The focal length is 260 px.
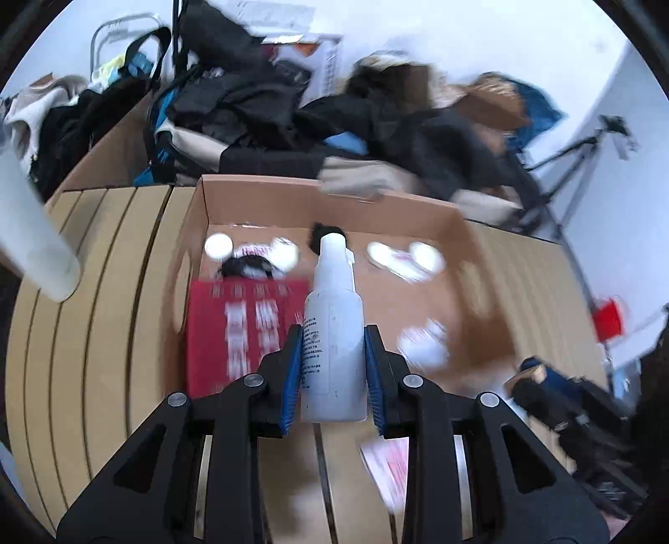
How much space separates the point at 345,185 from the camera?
393mm

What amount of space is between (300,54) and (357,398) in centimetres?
72.2

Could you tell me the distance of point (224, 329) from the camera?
18.5 cm

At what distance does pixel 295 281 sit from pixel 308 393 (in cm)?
13.1

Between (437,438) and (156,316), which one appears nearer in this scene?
(437,438)

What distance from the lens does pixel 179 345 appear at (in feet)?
0.542

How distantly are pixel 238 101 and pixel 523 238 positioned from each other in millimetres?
639

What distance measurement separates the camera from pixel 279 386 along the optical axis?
7.7 centimetres

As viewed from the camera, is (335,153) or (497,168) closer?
(497,168)

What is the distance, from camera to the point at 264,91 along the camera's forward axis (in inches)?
13.35

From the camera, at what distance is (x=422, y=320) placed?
27.7 centimetres

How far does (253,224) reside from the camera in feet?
0.908

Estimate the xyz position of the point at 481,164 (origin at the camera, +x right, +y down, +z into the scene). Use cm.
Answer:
(24.6, -17.1, 34.9)

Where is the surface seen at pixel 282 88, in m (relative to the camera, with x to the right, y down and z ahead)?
(-0.080, -0.292, 0.341)

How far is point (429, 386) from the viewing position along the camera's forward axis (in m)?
0.075

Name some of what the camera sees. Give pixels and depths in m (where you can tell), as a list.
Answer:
- white spray bottle (333,335): 0.105 m
- open cardboard box (456,293): 0.307 m
- tall white flask (29,247)
- red packet (247,335): 0.188 m

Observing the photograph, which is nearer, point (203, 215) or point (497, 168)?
point (203, 215)

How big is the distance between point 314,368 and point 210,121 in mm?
427
